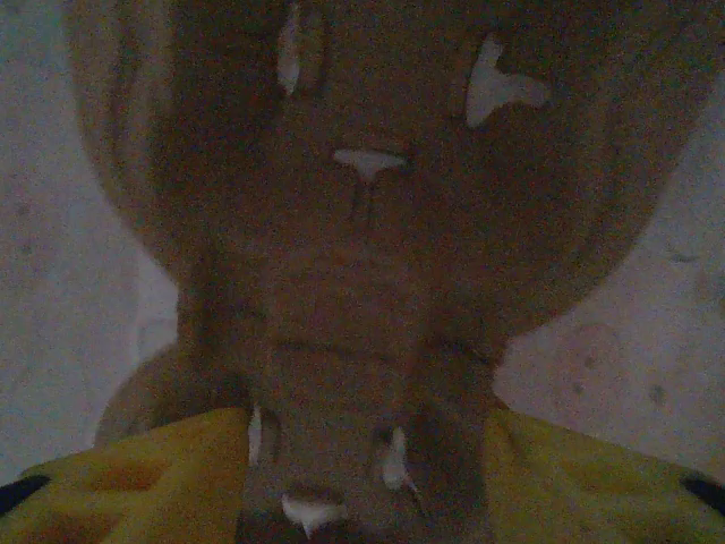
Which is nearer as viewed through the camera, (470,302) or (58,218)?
(470,302)

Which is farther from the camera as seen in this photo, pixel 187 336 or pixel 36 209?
pixel 36 209

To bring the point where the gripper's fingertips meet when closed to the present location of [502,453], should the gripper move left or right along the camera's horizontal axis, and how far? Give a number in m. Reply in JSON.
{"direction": "right", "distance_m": 0.025}

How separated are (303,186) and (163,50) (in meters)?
0.036

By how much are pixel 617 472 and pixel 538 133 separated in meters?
0.068

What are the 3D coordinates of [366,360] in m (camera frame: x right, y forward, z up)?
(0.001, 0.089, -0.018)

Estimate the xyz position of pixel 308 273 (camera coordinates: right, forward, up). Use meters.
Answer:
(-0.010, 0.090, 0.000)

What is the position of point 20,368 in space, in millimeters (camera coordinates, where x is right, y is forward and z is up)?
(-127, 165, -36)

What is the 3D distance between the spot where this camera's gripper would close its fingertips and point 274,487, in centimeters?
2.7

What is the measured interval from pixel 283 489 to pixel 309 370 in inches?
1.28

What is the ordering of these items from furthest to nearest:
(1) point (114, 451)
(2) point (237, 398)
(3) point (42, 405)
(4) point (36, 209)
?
(3) point (42, 405) > (4) point (36, 209) > (2) point (237, 398) > (1) point (114, 451)

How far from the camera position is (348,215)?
96 millimetres

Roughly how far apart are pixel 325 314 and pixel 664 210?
0.099 m

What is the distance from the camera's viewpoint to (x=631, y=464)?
6.9 cm

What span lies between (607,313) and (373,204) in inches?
3.44

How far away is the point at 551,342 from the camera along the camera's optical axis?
0.143 metres

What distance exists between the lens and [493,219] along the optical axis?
9.8cm

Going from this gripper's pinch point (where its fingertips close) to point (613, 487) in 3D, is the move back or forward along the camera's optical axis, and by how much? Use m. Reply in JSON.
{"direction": "back", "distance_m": 0.022}

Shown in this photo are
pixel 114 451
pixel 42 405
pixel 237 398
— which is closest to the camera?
pixel 114 451

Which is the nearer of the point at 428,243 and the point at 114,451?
the point at 114,451

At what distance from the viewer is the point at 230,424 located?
0.083 m

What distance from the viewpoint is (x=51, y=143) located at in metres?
0.126

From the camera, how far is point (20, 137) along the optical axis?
0.415ft

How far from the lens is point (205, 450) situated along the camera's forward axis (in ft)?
0.238

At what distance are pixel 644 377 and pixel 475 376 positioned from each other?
90 millimetres

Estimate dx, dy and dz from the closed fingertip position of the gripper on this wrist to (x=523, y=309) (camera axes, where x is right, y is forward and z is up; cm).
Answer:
(3.3, 0.1, 2.6)

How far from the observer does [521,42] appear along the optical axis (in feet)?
0.319
